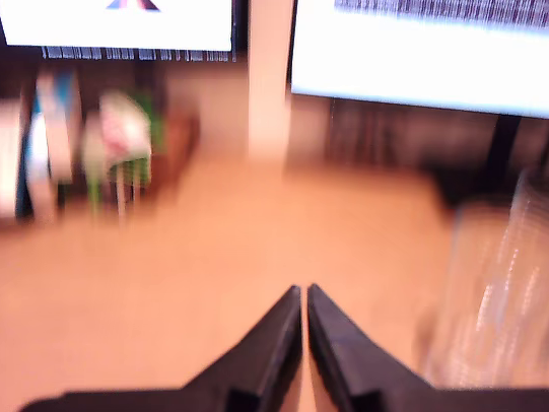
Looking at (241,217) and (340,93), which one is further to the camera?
(340,93)

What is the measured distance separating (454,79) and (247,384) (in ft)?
1.423

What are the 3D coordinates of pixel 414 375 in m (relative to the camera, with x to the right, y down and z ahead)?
(0.025, 0.031, 0.082)

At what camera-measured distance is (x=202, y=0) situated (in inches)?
18.58

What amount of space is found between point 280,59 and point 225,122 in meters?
0.108

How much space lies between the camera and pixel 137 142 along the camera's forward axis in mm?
415

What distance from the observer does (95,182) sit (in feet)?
1.359

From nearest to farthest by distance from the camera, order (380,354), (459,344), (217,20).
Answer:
1. (380,354)
2. (459,344)
3. (217,20)

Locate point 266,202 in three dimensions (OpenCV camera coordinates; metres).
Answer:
(-0.008, -0.004, 0.460)

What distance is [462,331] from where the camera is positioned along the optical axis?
0.315 metres

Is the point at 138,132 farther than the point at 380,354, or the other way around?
the point at 138,132

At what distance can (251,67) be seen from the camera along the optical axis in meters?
0.569

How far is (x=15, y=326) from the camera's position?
29.3 centimetres

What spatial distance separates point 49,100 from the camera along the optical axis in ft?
1.205

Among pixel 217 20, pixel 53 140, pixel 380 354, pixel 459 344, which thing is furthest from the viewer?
pixel 217 20

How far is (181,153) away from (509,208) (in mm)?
357

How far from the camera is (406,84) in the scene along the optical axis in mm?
450

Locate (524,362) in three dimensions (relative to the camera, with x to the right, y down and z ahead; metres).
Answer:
(0.161, 0.102, 0.293)

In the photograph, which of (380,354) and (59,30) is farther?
(59,30)

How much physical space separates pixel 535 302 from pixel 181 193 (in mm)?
327

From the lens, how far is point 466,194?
50.4 centimetres

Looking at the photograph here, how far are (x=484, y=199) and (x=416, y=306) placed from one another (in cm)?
22.1
